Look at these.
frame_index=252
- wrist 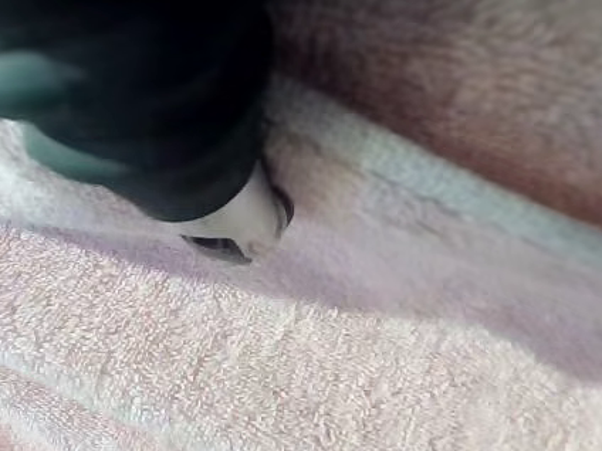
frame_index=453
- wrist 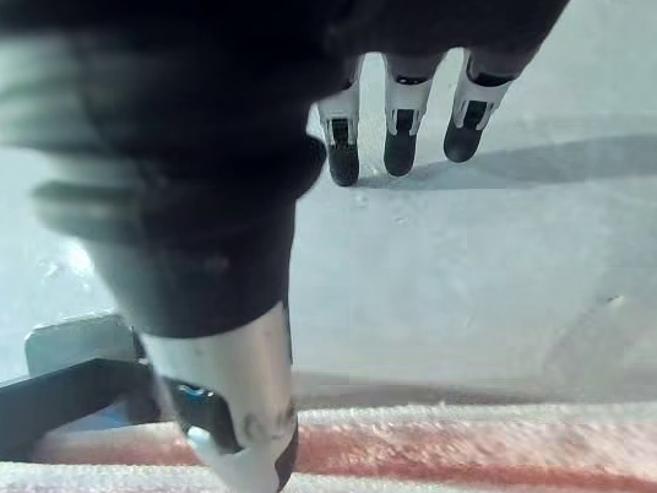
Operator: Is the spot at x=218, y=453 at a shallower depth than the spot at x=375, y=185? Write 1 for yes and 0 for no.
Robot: 1
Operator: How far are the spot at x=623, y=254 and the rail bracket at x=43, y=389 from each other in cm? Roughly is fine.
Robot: 26
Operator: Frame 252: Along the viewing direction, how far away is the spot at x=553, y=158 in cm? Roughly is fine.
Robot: 12
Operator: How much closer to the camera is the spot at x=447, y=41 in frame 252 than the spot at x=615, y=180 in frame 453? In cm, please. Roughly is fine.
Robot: 6
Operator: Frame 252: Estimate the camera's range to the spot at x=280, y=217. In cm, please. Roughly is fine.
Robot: 11
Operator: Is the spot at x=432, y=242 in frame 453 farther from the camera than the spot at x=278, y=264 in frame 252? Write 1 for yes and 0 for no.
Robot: 1
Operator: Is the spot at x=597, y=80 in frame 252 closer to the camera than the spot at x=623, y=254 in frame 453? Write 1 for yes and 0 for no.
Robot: 1
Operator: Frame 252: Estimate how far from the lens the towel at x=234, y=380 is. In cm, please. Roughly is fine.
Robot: 12
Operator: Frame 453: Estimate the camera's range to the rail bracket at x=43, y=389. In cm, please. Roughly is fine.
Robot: 16
